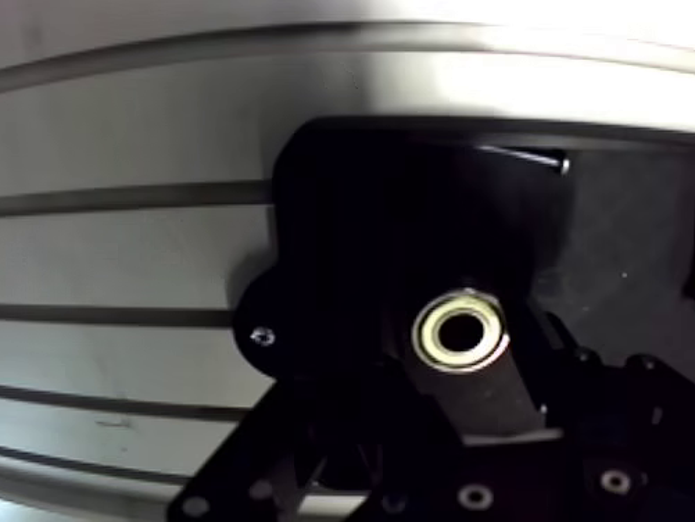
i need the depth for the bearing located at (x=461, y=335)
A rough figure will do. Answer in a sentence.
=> Its depth is about 18 cm.
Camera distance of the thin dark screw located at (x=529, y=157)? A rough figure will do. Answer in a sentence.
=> The camera is 16 cm from the thin dark screw located at (x=529, y=157).
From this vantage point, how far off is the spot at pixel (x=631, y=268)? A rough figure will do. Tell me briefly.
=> Roughly 18 cm from the viewpoint.
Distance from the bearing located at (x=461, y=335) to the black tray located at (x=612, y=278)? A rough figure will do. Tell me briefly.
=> Close to 6 cm.
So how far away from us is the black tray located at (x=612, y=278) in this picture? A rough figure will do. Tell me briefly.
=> Close to 18 cm.
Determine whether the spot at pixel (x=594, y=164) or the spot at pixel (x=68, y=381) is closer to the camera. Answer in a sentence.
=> The spot at pixel (x=594, y=164) is the nearer one.
